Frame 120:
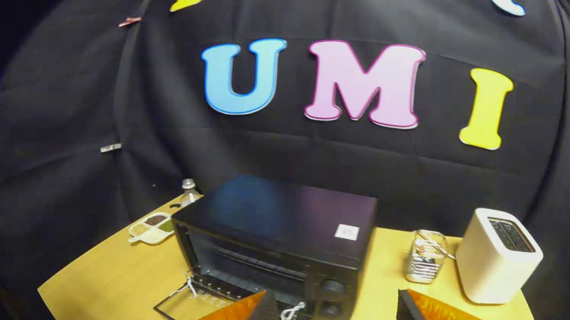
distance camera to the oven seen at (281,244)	0.320 m.
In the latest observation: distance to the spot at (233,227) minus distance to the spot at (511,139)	-0.205 m.
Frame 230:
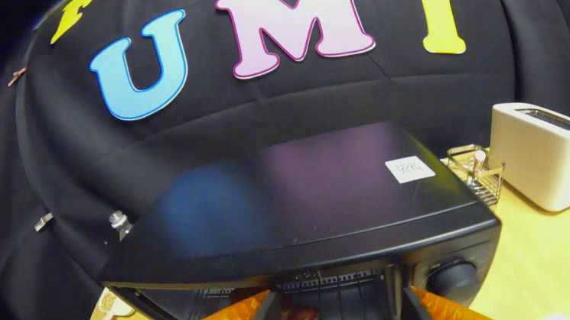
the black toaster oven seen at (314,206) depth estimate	0.164 m.
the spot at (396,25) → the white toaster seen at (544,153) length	0.504 m.
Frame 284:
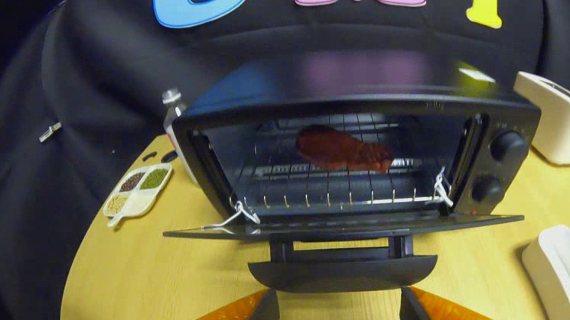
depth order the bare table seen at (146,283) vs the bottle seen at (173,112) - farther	The bottle.
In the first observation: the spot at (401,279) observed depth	0.431 m.
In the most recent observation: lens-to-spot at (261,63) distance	0.329 m.
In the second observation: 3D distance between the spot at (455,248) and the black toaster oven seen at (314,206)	0.095 m.
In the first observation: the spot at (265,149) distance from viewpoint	0.875 m.
